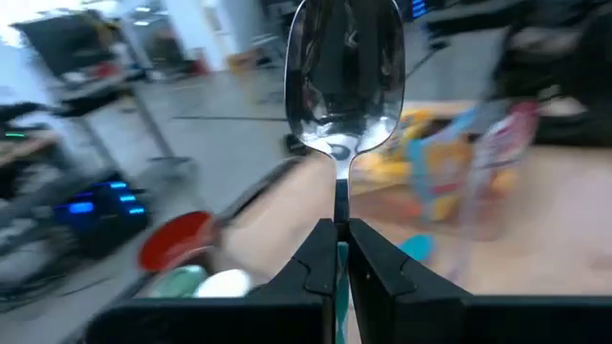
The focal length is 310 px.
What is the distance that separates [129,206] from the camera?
2327mm

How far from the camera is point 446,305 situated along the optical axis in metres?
0.039

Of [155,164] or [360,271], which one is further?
[155,164]

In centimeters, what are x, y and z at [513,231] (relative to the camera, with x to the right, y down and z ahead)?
(23.5, 6.5, 35.2)

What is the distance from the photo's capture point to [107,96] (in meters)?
2.508

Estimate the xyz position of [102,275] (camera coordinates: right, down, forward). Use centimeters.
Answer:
(-134.2, 65.7, 200.3)

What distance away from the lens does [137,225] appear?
7.800ft

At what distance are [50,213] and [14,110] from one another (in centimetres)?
85.3

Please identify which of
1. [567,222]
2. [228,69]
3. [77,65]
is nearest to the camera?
[567,222]

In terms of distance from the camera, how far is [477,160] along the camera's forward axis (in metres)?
0.351

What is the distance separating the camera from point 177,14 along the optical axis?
16.352 ft

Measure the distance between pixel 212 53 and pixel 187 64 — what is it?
1.569 ft

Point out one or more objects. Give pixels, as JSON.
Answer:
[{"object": "silver spoon", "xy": [345, 77]}]

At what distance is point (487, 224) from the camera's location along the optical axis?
1.185 feet

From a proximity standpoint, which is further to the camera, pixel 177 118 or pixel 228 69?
pixel 228 69

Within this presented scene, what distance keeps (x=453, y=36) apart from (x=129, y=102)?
2.654 meters

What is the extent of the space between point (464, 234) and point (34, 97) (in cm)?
307.2

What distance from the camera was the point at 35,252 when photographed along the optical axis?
2245 mm
